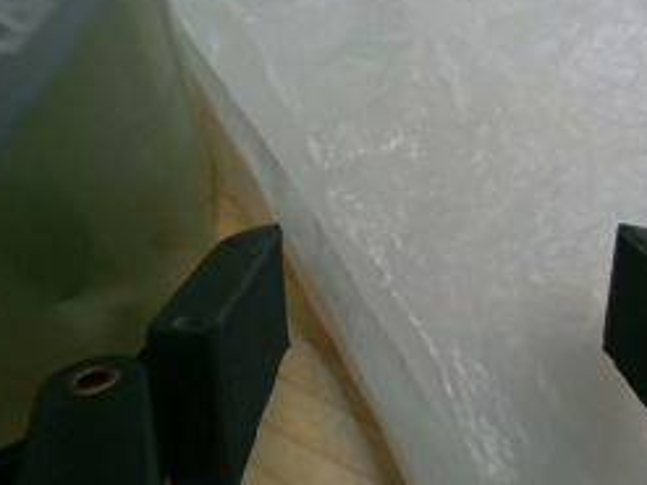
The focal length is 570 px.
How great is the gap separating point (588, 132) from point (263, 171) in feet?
0.277

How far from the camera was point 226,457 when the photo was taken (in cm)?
6.9

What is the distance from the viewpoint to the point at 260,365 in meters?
0.083

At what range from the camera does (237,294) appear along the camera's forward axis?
7.5 cm

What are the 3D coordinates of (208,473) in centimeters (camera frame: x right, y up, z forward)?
(-1.3, -2.7, 6.9)

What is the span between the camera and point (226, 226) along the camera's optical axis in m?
0.127

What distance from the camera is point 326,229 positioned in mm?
119

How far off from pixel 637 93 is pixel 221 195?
115 millimetres

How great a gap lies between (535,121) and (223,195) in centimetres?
8.2

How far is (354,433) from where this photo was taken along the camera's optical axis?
110 millimetres

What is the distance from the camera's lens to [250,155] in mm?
137

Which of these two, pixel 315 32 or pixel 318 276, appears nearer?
pixel 318 276

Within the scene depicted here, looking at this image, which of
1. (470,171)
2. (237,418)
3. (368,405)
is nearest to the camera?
(237,418)

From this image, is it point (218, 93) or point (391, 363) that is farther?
point (218, 93)

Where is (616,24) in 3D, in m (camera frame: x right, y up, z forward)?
(0.090, 0.067, 0.163)

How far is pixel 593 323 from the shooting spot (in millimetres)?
98

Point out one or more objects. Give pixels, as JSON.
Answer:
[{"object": "bucket wall", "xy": [11, 182]}]

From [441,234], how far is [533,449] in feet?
0.179
